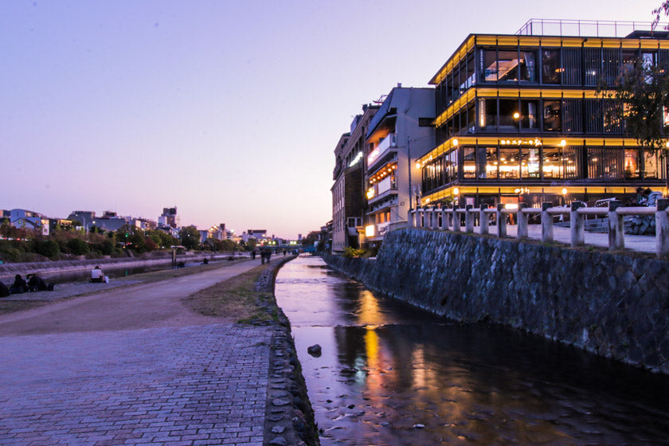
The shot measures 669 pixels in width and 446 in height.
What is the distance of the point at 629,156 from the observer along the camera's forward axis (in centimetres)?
3238

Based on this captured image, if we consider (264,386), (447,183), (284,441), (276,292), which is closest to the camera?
(284,441)

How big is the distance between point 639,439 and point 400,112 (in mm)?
37307

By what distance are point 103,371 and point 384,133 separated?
4476cm

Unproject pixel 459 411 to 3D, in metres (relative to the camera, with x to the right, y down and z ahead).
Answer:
(1.90, 2.88, 6.68)

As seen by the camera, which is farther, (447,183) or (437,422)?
(447,183)

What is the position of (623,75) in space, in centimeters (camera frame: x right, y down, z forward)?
(719, -368, 1089)

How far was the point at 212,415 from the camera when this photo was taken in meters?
4.75

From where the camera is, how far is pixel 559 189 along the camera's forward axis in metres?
31.8

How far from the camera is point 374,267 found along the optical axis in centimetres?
3123

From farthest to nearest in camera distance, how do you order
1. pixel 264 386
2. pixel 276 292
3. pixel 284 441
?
pixel 276 292
pixel 264 386
pixel 284 441

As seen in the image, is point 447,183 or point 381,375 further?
point 447,183

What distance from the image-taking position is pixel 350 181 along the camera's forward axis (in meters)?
62.5

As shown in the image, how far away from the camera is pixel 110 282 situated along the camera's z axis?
26.7 meters

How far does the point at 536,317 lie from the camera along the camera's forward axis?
1173cm

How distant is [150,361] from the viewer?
284 inches

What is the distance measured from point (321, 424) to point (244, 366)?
1.52 meters

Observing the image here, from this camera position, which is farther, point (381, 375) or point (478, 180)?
point (478, 180)

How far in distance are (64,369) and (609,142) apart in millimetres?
36170

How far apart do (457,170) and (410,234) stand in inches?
340

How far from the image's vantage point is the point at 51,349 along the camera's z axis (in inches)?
323

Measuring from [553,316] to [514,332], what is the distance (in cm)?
149

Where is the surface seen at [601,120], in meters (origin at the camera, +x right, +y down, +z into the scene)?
(19.92, -7.63, 32.62)
